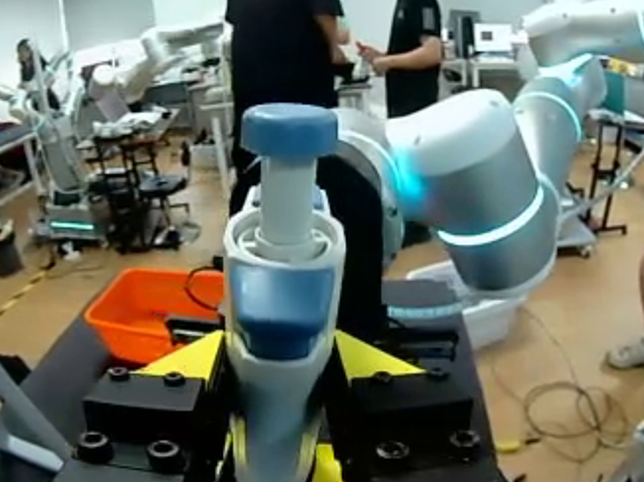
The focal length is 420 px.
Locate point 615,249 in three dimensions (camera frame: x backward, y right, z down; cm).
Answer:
(-203.9, 173.3, 12.5)

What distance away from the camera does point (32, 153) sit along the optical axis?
10.835ft

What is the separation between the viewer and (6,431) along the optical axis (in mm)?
414

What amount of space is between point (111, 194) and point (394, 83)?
6.120ft

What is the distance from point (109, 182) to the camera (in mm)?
2593

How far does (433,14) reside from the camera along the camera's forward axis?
5.078ft

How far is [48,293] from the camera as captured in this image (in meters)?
2.047

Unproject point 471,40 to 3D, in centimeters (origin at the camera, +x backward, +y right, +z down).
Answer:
(-433.1, 183.1, -228.1)

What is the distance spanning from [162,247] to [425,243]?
1593 millimetres

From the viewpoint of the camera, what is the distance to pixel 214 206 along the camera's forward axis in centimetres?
302.3

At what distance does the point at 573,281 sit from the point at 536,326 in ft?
1.443

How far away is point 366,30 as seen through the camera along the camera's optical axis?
15.077 feet

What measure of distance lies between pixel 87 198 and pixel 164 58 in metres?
1.487

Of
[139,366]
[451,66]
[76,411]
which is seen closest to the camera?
[76,411]

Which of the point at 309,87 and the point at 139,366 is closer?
the point at 139,366

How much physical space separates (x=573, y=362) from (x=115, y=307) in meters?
1.617

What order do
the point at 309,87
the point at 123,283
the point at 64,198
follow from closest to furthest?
the point at 123,283 < the point at 309,87 < the point at 64,198

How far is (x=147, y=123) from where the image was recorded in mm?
2187

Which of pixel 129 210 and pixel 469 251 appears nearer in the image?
pixel 469 251

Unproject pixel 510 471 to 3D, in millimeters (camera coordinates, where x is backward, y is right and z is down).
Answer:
(-1085, 604, 741)

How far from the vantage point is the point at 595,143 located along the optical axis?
12.053 feet

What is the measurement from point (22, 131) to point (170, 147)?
74.71 inches

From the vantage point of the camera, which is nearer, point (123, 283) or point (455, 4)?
point (123, 283)
